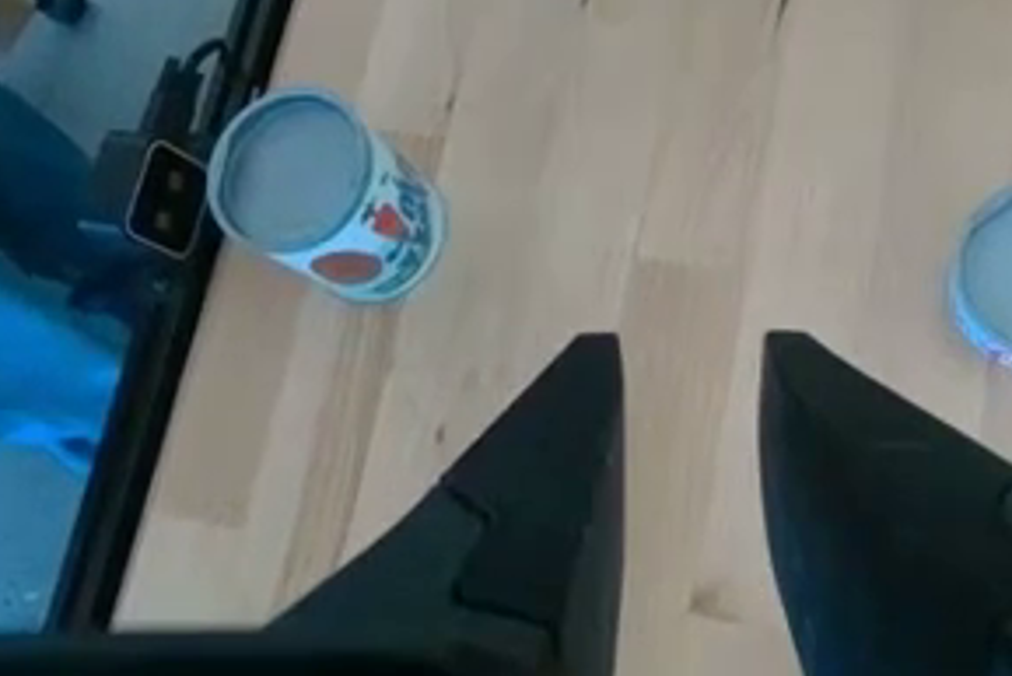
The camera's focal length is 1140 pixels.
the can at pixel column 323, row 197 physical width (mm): 60
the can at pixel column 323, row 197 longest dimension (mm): 101
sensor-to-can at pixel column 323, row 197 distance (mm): 424
